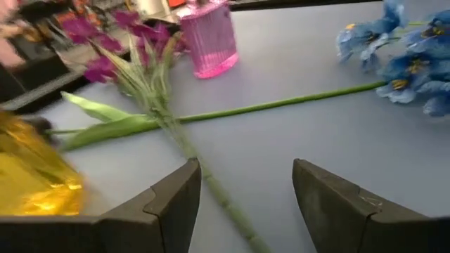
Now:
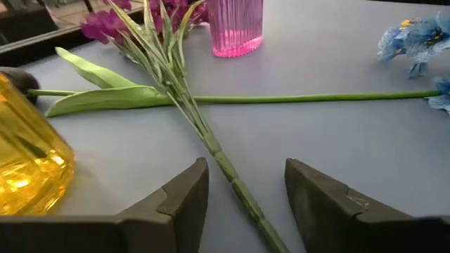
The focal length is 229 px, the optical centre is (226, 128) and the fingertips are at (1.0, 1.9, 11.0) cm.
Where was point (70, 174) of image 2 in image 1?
[81, 194]
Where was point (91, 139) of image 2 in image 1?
[98, 164]
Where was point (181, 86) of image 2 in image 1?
[165, 110]
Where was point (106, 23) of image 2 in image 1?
[102, 66]
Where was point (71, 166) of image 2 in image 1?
[81, 188]
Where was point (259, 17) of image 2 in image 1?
[232, 38]
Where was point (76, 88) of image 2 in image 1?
[82, 124]
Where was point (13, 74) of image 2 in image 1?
[31, 121]
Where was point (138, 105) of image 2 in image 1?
[134, 131]
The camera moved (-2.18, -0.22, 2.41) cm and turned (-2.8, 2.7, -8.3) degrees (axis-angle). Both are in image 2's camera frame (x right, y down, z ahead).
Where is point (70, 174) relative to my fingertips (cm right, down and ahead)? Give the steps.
Match in image 1: (81, 194)
Lens distortion: small
Corrected for the turn = (81, 194) rotated by (2.8, -2.7, 8.3) degrees = (60, 161)
Parallax in y = 161 − 174 = -13 px
Pixels from centre = 161 − 128 = 33 px
Depth = (focal length × move down − pixels from centre × move ahead) / parallax = (229 × (-0.22) − 33 × 2.41) / (-13) = (-50.38 − 79.53) / (-13) = -129.91 / (-13) = 10.0 cm
Right of the camera = (x − centre x) × depth / focal length = (70 − 226) × 10.0 / 229 = -6.8 cm
Down from the camera = (y − centre y) × depth / focal length = (174 − 128) × 10.0 / 229 = 2.0 cm
From the fingertips = (right, down, depth) − fingertips = (-6.8, 2.0, 10.0) − (1.0, 1.9, 11.0) = (-7.8, 0.1, -1.0) cm
Between the fingers? no
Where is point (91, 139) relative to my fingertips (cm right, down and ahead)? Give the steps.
Match in image 1: (98, 164)
Lens distortion: small
Corrected for the turn = (98, 164) rotated by (2.8, -2.7, 8.3) degrees = (81, 133)
Parallax in x = 81 − 91 = -10 px
Pixels from centre = 81 − 226 = -145 px
Depth = (focal length × move right − pixels from centre × move ahead) / parallax = (229 × (-2.18) − (-145) × 2.41) / (-10) = (-499.22 − (-349.45)) / (-10) = -149.77 / (-10) = 15.0 cm
Right of the camera ≈ -9.0 cm
Down from the camera ≈ 0.7 cm
From the fingertips = (right, down, depth) − fingertips = (-9.0, 0.7, 15.0) − (1.0, 1.9, 11.0) = (-10.0, -1.2, 4.0) cm
Between the fingers? no
